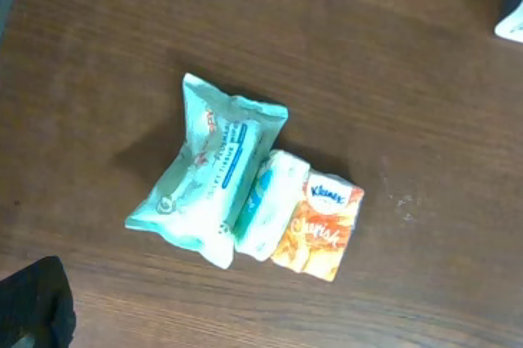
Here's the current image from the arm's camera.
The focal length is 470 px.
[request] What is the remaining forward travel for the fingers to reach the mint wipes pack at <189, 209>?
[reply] 7 in
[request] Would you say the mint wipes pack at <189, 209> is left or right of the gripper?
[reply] Left
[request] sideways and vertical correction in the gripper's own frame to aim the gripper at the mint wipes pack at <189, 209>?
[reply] Left 3 in, down 5 in
